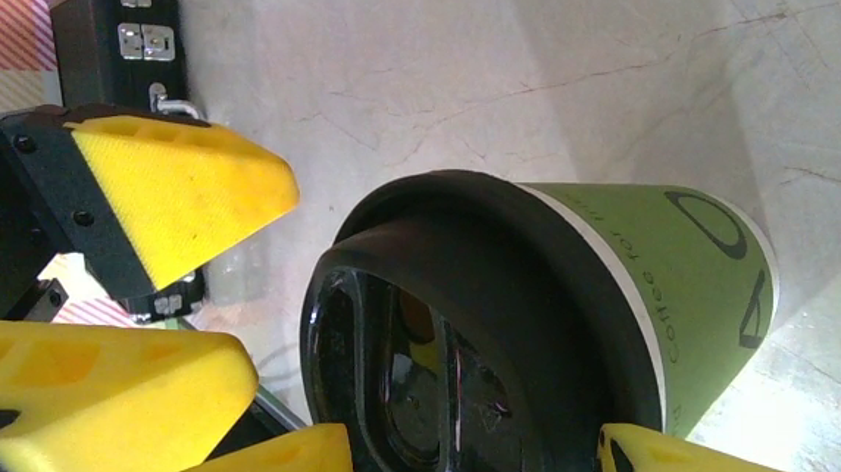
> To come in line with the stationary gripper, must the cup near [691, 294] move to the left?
Yes
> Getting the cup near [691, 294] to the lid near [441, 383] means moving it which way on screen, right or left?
Left
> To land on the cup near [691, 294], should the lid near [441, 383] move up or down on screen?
Up
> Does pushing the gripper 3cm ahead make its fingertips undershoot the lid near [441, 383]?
No
